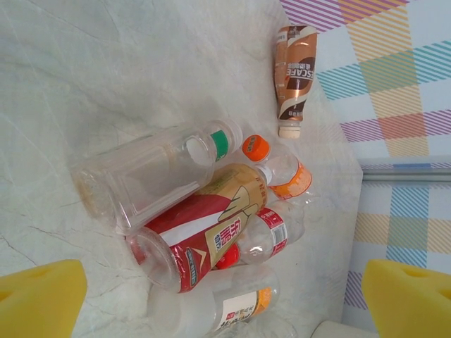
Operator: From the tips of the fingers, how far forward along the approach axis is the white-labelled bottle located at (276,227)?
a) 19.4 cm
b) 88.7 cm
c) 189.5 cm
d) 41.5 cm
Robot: a) 19.4 cm
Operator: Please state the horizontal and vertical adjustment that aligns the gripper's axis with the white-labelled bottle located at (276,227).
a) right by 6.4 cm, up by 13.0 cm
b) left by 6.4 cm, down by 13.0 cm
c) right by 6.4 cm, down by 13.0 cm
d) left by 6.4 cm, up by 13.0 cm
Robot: c) right by 6.4 cm, down by 13.0 cm
